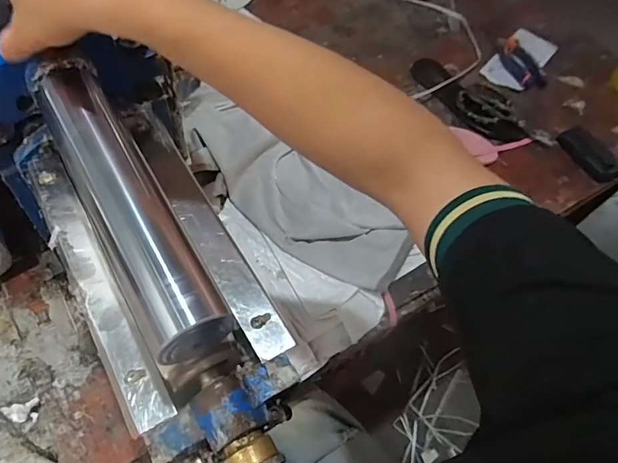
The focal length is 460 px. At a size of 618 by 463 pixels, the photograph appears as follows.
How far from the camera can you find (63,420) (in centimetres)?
50.3

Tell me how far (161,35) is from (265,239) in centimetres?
41.5

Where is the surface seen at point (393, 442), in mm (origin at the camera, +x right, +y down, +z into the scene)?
(225, 588, 1315)

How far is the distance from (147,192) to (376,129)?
16.1 cm

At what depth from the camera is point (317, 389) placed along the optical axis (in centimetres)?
70.0

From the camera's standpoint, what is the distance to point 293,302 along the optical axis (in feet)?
2.067

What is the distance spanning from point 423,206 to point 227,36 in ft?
0.555

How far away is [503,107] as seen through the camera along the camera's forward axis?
0.922 meters

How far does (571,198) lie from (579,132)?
0.158 metres

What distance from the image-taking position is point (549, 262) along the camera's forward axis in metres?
0.281

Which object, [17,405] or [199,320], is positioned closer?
[199,320]

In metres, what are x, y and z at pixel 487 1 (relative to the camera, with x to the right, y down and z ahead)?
(0.375, -0.495, 1.078)

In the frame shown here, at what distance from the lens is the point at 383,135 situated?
0.315 meters

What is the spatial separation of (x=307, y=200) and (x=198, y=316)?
1.468ft

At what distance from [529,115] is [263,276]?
63.3 centimetres

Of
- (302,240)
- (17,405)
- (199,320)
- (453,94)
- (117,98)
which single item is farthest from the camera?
(453,94)

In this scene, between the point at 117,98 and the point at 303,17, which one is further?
the point at 303,17

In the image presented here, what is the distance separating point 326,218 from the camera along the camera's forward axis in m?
0.694

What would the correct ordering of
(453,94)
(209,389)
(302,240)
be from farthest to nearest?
(453,94) → (302,240) → (209,389)

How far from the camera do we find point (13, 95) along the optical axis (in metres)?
0.368

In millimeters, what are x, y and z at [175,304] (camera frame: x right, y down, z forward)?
(-82, 45, 273)

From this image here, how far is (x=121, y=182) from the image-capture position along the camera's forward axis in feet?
1.027
